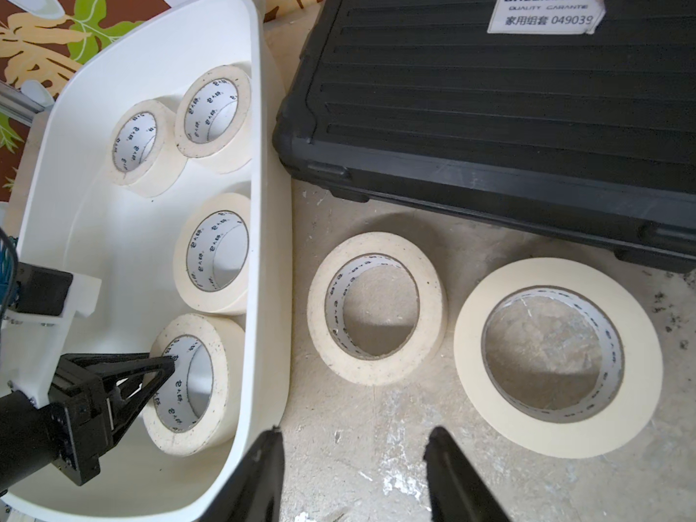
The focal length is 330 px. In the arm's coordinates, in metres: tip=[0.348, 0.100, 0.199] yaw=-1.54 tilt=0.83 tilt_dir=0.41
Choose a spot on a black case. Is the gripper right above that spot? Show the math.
Black case: pixel (544, 119)
Spot straight below the gripper: (439, 396)
Gap right in the image ≈ 0.086 m
Gap up in the image ≈ 0.160 m
Image right, in the arm's axes = (cos(yaw), sin(yaw)) = (cos(-1.54), sin(-1.54)) = (0.031, -1.000)
Image up, in the arm's axes = (-sin(yaw), cos(yaw)) = (1.000, 0.031)
Move = gap right · image right + gap up · image up = 0.086 · (0.031, -1.000) + 0.160 · (1.000, 0.031) = (0.163, -0.081) m
Goal = tip + move = (0.348, 0.100) + (0.163, -0.081) = (0.511, 0.019) m
Distance to move = √(0.163² + (-0.081)²) = 0.182 m
Lined up (within 0.02 m)? 0.182 ≥ 0.02, so no
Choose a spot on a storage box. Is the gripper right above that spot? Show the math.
Storage box: pixel (272, 251)
Spot straight below the gripper: (439, 396)
Gap right in the image ≈ -0.117 m
Gap up in the image ≈ 0.104 m
Image right, in the arm's axes = (cos(yaw), sin(yaw)) = (cos(-1.54), sin(-1.54)) = (0.031, -1.000)
Image up, in the arm's axes = (-sin(yaw), cos(yaw)) = (1.000, 0.031)
Move = gap right · image right + gap up · image up = -0.117 · (0.031, -1.000) + 0.104 · (1.000, 0.031) = (0.100, 0.120) m
Goal = tip + move = (0.348, 0.100) + (0.100, 0.120) = (0.448, 0.220) m
Distance to move = √(0.100² + 0.120²) = 0.156 m
Lined up (within 0.02 m)? 0.156 ≥ 0.02, so no
